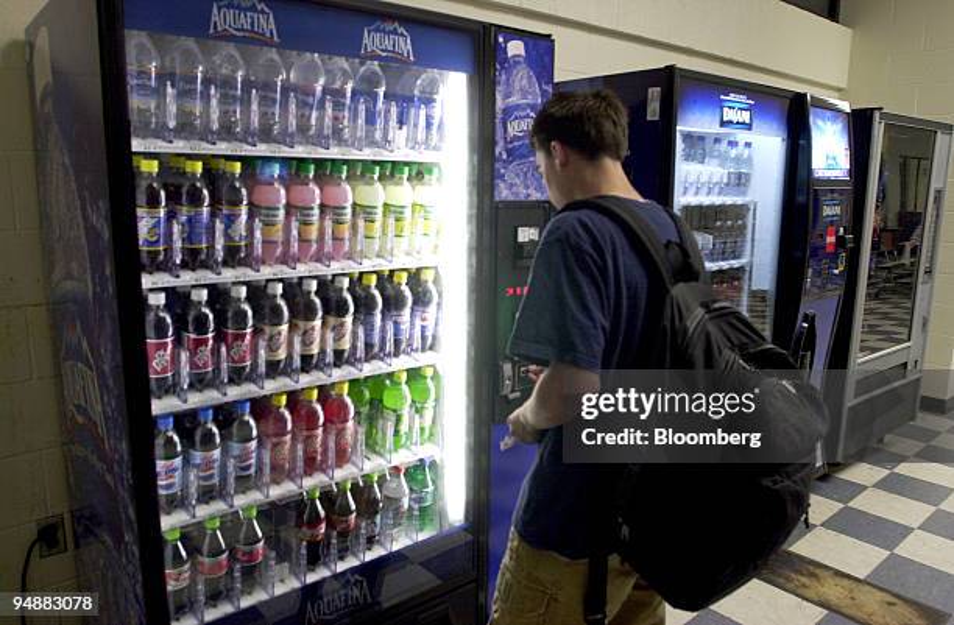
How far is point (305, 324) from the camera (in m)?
2.154
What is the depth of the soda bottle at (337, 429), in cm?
228.9
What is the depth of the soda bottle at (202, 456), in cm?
199.8
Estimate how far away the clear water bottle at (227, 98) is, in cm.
195.7
